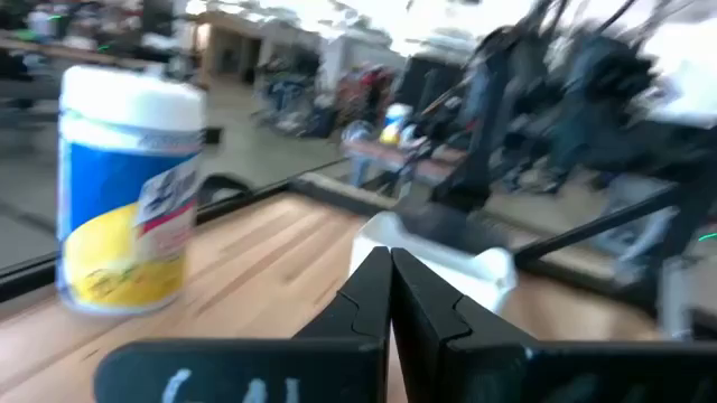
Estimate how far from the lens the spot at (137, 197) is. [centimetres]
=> 30.0
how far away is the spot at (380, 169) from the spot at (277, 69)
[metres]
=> 3.538
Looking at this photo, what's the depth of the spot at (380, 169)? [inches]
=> 72.2
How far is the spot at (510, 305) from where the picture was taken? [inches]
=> 21.8
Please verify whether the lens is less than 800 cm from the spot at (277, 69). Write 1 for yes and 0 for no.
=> 1
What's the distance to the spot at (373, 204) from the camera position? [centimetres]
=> 82.2
